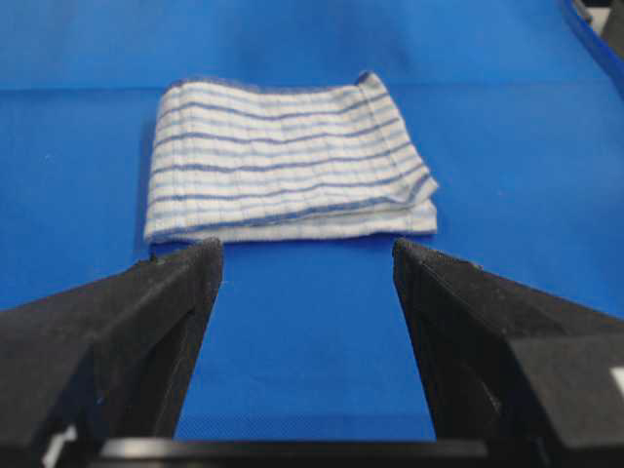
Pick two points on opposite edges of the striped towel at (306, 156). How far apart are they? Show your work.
True span ~ 17.5 cm
Edge pixels: (152, 164), (416, 152)
Span in pixels = sqrt((416 - 152)**2 + (164 - 152)**2) = 264 px
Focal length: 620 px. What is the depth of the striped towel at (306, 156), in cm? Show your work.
Depth = focal length * true span / span in pixels = 620 * 17.5 / 264 = 41.1 cm
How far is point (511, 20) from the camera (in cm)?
58.5
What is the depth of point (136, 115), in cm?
46.6
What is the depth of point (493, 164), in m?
0.440
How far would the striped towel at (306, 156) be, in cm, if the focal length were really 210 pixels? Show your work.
Depth = focal length * true span / span in pixels = 210 * 17.5 / 264 = 13.9 cm
